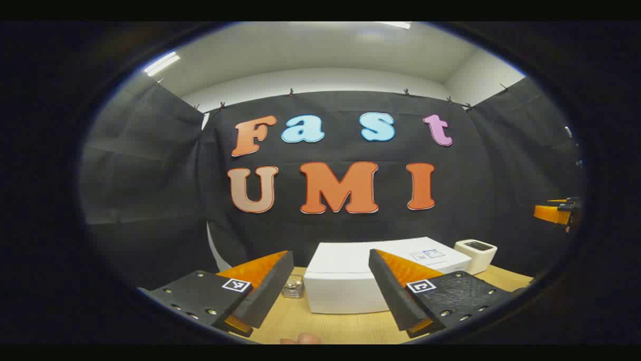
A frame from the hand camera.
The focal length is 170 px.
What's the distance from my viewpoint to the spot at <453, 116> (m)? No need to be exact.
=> 0.68 metres or so.
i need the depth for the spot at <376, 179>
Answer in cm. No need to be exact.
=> Approximately 75 centimetres.
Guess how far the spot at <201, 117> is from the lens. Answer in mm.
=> It's 978 millimetres away.
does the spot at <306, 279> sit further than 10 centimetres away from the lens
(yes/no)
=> yes
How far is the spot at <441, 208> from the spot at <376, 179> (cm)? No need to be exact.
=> It's about 36 centimetres.
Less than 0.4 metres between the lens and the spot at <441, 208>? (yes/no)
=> no
